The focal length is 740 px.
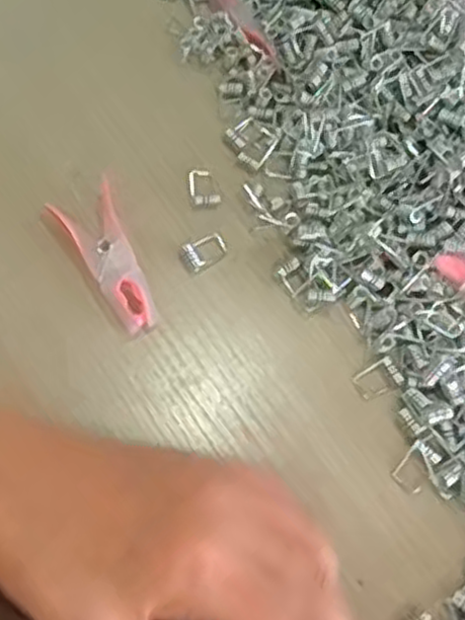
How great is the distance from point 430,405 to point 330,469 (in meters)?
0.054

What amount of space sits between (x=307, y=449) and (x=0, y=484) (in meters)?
0.140

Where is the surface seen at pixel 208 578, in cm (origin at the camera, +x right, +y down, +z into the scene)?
(-0.8, 8.2, 23.5)

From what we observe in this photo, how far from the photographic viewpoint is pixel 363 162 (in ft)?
1.283

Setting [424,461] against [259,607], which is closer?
[259,607]

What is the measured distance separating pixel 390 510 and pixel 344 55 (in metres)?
0.239

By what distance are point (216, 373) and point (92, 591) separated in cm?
12.4

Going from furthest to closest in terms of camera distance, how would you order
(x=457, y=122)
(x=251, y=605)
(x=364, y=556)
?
(x=457, y=122) → (x=364, y=556) → (x=251, y=605)

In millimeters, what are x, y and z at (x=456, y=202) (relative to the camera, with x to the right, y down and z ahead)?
(114, -55, 380)

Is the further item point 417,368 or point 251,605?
point 417,368

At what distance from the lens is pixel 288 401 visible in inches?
13.59

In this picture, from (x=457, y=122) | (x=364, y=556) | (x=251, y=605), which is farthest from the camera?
(x=457, y=122)

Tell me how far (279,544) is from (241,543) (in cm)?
1.7

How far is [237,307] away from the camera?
36.1 centimetres

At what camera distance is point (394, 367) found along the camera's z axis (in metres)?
0.357

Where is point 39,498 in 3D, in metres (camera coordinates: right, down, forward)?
(-0.065, 0.063, 0.251)

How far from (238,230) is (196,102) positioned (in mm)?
84

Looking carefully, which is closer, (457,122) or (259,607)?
(259,607)

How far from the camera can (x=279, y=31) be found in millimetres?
421

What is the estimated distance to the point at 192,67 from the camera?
1.370 feet

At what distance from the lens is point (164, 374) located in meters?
0.338

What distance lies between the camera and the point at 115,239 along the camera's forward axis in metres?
0.352

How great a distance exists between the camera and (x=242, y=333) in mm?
355
